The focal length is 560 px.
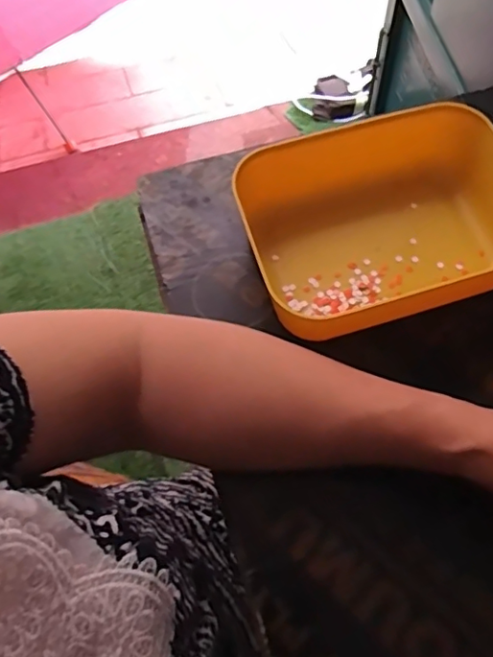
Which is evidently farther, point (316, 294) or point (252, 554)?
point (316, 294)

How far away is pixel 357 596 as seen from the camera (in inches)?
12.55

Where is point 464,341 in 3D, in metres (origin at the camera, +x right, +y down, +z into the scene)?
(0.150, 0.009, 0.378)

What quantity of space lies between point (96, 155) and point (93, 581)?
148.8 centimetres

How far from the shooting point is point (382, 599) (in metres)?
0.317

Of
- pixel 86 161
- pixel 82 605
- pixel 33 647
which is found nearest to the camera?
pixel 33 647

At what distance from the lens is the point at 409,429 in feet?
0.979

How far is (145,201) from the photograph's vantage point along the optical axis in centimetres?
44.8

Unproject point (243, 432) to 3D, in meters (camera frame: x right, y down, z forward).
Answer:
(-0.002, 0.060, 0.325)

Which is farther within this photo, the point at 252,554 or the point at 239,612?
the point at 239,612

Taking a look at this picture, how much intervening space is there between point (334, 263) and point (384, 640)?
0.803 ft

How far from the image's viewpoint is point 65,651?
0.737 feet

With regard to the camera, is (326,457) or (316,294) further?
(316,294)

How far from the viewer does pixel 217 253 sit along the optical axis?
1.374ft

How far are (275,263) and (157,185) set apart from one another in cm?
12.0

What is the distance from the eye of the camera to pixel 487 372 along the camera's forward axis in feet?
1.215

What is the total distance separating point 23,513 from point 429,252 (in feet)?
1.040

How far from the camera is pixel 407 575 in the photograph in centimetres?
32.2

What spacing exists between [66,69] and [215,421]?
7.344ft

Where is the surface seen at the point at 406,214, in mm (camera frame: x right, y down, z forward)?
(123, -88, 424)

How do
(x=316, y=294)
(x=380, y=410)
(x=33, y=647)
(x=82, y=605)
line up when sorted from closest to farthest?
(x=33, y=647) → (x=82, y=605) → (x=380, y=410) → (x=316, y=294)

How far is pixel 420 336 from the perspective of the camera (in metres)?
0.380

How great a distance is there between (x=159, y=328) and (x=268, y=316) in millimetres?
101
